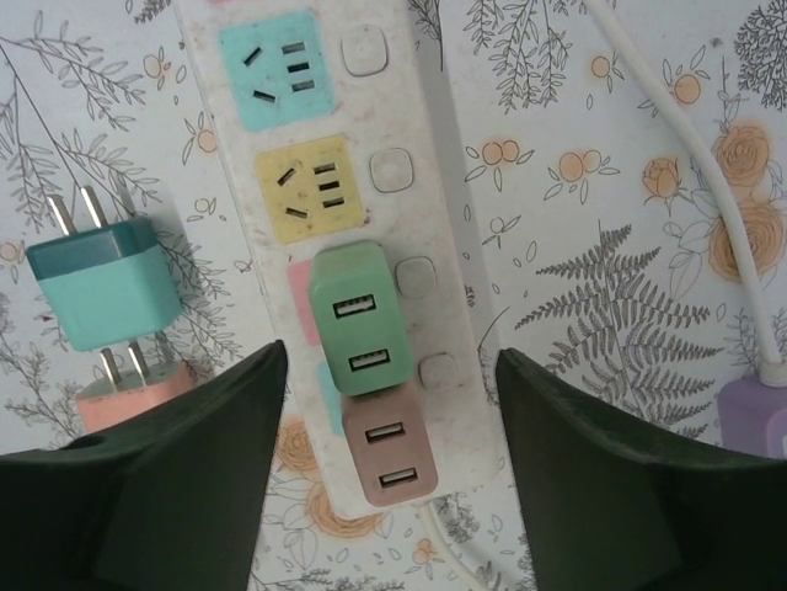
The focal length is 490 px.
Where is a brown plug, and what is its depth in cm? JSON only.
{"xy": [387, 457], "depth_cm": 15.6}
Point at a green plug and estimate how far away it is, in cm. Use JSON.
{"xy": [353, 335], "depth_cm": 14.6}
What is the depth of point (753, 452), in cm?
24.0
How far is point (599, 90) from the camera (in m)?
0.21
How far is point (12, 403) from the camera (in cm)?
21.8
